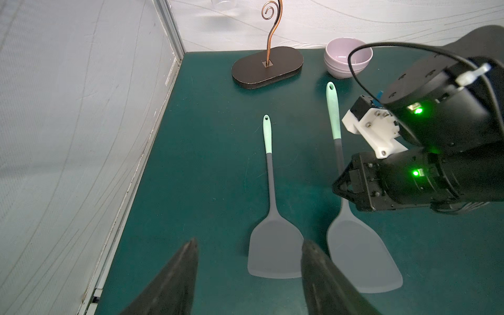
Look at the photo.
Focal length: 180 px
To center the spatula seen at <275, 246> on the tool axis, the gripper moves 44 millimeters right and 174 millimeters down.
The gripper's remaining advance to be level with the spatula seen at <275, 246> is 133 millimeters.
